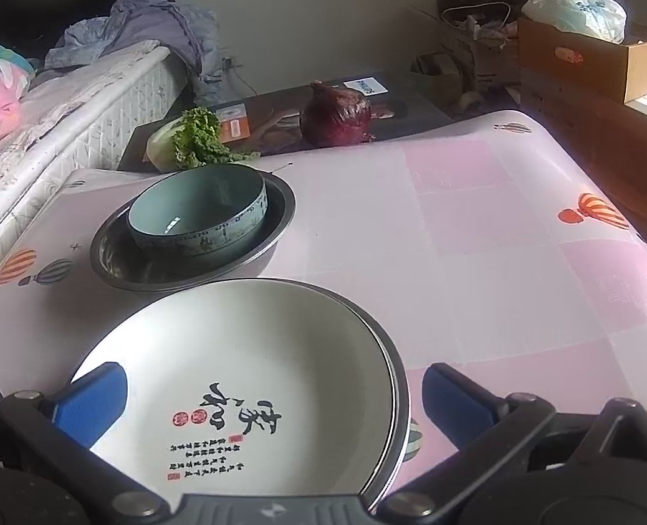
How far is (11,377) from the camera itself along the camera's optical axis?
0.295 metres

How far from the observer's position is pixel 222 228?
31.9 cm

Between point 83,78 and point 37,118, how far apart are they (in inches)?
11.60

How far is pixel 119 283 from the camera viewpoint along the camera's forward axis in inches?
11.71

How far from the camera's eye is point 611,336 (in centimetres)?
25.9

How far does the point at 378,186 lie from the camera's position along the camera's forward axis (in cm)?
44.1

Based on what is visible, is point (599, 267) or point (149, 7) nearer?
point (599, 267)

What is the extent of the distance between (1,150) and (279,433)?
69.3 centimetres

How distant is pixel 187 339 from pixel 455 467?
0.793 feet

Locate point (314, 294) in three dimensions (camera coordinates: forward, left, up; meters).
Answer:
(0.276, 0.005, -0.019)

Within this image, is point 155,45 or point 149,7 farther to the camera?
point 149,7

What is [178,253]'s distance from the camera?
317mm

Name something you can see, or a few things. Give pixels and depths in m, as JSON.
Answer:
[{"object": "pink patterned table", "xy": [485, 228], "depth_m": 0.367}, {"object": "shallow metal plate", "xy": [401, 415], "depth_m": 0.205}]

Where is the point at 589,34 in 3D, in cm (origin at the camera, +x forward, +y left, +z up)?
(73.3, -54.0, 44.2)

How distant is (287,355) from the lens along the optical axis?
26.9 centimetres

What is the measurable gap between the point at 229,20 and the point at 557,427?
186.6cm

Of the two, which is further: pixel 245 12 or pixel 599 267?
pixel 245 12

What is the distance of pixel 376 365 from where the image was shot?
232 mm
